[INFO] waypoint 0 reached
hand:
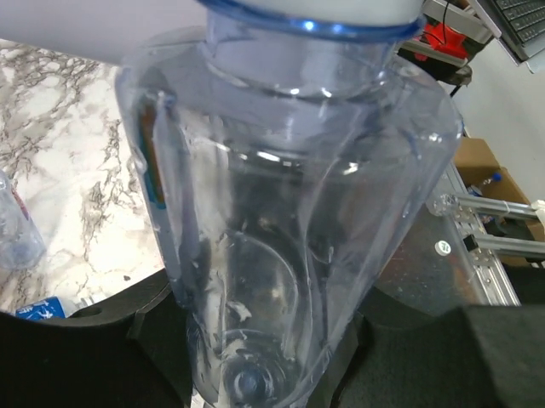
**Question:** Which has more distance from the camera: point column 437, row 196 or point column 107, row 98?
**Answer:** point column 437, row 196

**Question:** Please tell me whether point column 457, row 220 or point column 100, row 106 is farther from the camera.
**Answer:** point column 457, row 220

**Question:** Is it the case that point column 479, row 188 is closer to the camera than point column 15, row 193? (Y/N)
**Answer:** N.

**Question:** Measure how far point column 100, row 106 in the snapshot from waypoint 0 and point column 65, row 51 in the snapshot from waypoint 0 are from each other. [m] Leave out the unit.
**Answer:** 0.194

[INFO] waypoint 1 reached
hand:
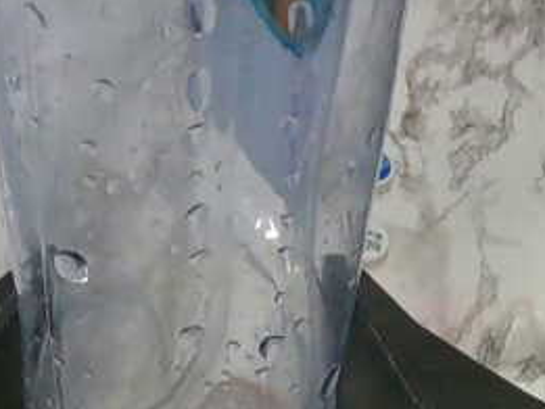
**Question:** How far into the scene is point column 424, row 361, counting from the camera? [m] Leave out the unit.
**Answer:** 0.097

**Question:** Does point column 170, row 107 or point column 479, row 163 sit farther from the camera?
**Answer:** point column 479, row 163

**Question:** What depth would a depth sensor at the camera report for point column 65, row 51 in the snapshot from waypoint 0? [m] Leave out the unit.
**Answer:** 0.687

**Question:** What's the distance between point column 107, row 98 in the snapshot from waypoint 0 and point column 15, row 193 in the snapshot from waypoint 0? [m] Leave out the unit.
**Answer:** 0.342

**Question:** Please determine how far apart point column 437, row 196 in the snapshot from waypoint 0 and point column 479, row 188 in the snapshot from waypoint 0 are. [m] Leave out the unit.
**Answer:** 0.648

